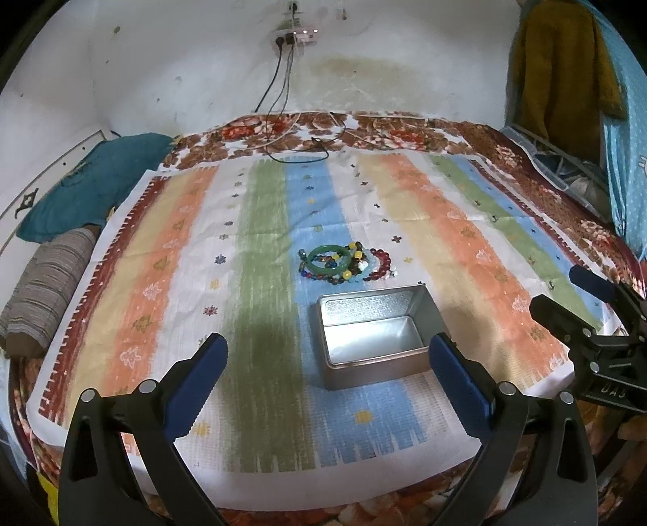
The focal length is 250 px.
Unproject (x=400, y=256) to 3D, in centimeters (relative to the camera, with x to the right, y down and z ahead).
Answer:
(13.0, -1.9, 43.3)

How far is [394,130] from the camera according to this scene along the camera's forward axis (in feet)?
2.900

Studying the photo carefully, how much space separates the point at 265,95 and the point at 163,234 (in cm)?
74.7

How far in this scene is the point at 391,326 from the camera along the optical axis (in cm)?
32.9

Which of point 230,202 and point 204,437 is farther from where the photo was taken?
point 230,202

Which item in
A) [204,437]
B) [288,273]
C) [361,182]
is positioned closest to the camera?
[204,437]

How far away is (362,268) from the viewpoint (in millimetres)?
400

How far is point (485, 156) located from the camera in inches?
34.24

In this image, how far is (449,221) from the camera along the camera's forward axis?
20.37 inches

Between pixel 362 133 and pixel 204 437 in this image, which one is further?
pixel 362 133

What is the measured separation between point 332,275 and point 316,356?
0.141 metres

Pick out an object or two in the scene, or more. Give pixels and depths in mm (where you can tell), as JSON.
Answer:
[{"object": "striped cloth", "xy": [465, 251], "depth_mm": 450}, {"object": "teal pillow", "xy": [97, 186]}, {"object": "striped grey roll", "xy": [49, 291]}, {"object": "green jade bangle", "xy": [328, 259]}, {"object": "dark red bead bracelet", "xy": [383, 265]}]

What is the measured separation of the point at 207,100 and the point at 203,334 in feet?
3.273

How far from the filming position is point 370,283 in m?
0.392

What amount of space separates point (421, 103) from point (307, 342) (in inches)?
46.15

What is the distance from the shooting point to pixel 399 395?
25.7cm

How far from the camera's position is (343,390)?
0.266 metres

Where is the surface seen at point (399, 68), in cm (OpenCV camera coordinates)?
(31.7, -87.6, 80.7)
